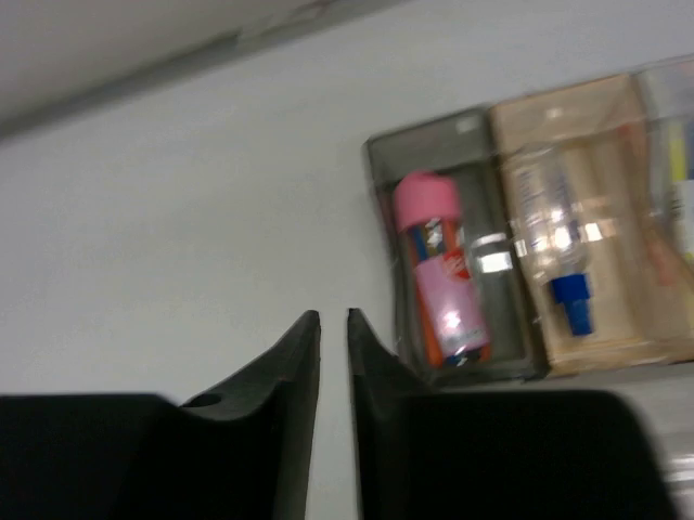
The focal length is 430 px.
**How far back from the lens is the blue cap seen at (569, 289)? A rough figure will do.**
26 cm

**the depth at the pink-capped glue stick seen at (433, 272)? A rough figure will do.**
27 cm

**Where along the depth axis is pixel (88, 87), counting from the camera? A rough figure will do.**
44 cm

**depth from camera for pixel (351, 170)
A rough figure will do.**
34 cm

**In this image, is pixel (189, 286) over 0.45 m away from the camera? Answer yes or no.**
No

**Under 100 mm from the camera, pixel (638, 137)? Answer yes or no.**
No

